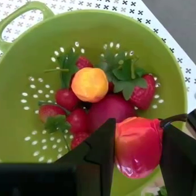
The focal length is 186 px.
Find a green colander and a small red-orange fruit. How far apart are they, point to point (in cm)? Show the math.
Green colander: pixel (22, 59), depth ≈ 15.9 cm
Small red-orange fruit: pixel (138, 143), depth ≈ 8.7 cm
Offset across the image ≈ 10.7 cm
Depth offset = 15.9 - 8.7 = 7.2 cm
Distance = sqrt(offset across the image^2 + depth offset^2) = sqrt(10.7^2 + 7.2^2) = 12.9 cm
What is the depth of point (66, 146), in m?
0.173
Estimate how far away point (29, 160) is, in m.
0.148
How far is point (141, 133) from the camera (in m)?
0.088
